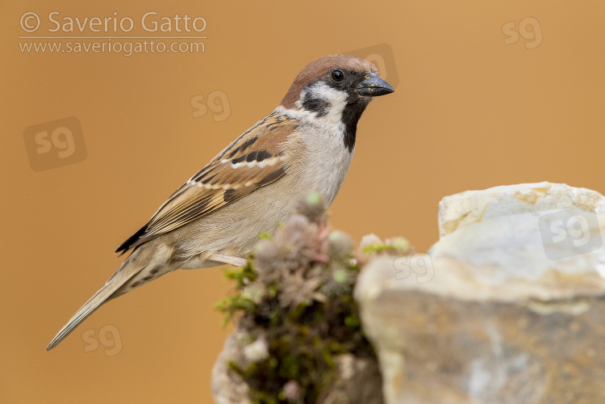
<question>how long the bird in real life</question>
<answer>Maybe 13.3 centimeters.</answer>
